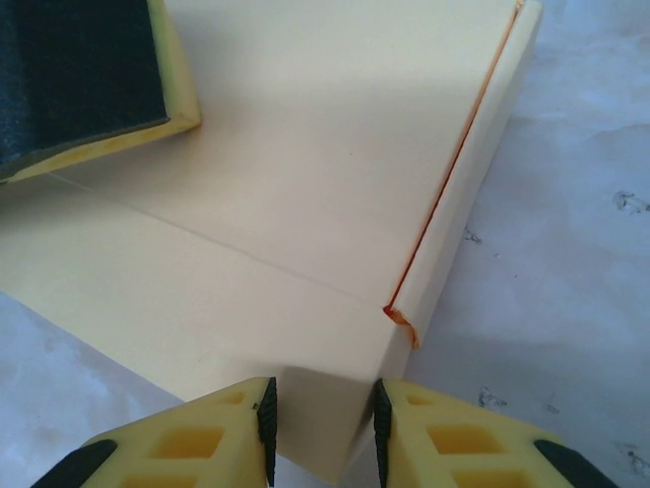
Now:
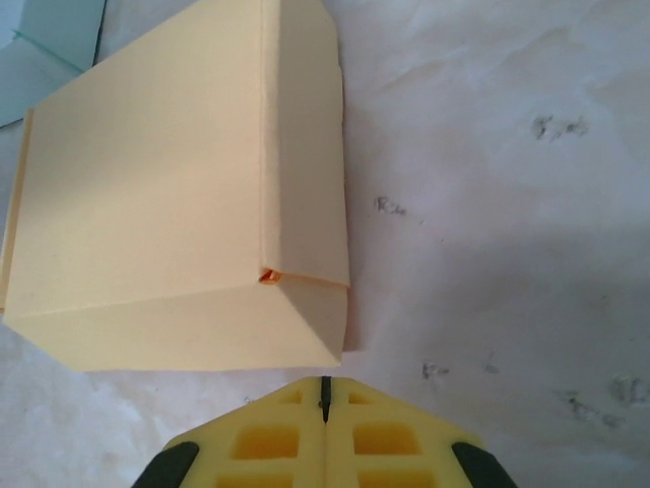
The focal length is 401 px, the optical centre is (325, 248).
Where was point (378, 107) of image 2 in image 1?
hidden
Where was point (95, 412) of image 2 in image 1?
[42, 376]
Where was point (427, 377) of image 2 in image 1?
[482, 405]
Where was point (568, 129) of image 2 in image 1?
[646, 208]
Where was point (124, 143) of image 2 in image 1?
[214, 85]
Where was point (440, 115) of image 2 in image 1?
[527, 164]
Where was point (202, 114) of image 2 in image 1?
[329, 83]
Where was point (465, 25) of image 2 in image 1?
[561, 96]
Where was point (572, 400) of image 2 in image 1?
[630, 453]
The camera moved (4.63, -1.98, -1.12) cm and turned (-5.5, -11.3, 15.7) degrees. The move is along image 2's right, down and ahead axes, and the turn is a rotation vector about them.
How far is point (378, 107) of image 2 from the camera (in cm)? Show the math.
In image 1: hidden, so can't triangulate
Depth by eye ~ 14.2 cm
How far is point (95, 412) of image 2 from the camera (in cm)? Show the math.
In image 1: (42, 376)
Lens distortion: small
With the camera's turn undone = (42, 376) rotated by (5.5, 11.3, -15.7) degrees = (186, 377)
Disparity in x = 186 - 95 = 91 px
Pixels from centre = 186 - 325 = -139 px
Depth = (focal length * move right - pixels from centre * move ahead) / disparity = (401 * 4.63 - (-139) * (-1.12)) / 91 = (1856.63 - 155.68) / 91 = 1700.95 / 91 = 18.7 cm
